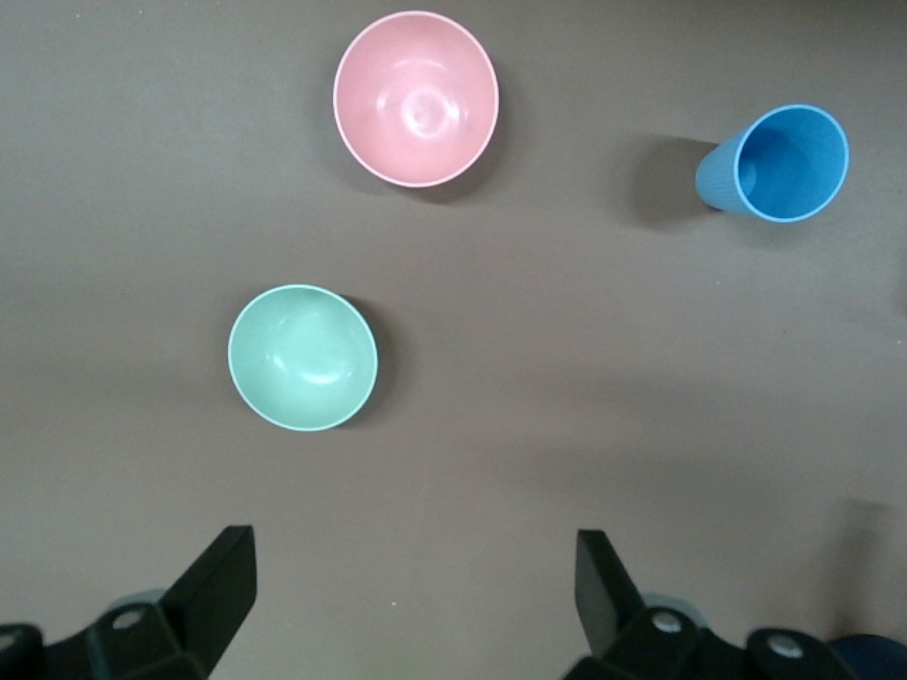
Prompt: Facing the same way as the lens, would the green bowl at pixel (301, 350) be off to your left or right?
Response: Left

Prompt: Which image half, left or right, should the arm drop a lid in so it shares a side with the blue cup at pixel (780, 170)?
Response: Right

